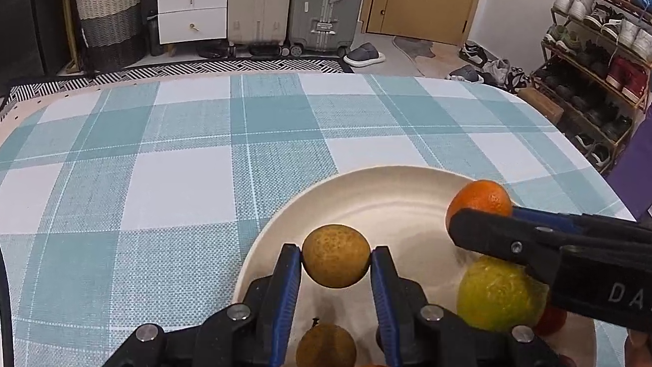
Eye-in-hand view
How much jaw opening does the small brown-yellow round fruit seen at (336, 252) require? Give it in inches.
1.1 in
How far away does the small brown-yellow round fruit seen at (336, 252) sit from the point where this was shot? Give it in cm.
11.6 cm
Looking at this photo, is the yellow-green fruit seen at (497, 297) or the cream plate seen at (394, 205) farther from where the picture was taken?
the cream plate
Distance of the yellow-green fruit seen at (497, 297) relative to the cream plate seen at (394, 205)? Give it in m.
0.092 m
